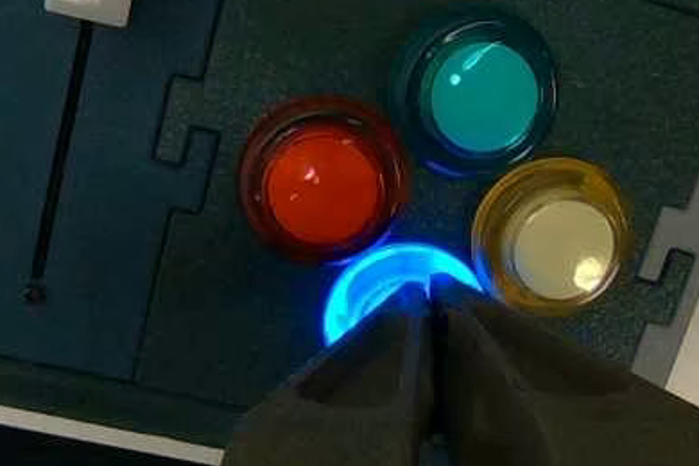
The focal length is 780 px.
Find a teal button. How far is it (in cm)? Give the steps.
Position in the image: (484, 92)
Edge pixels: (483, 43), (483, 153)
Span in the image = 153 - 43 = 110 px
Actual span ≈ 2.0 cm
Depth = focal length · actual span / span in the image = 780 · 2.0 / 110 = 14.2 cm
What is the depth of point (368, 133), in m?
0.145
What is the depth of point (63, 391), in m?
0.153
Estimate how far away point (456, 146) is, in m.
0.143
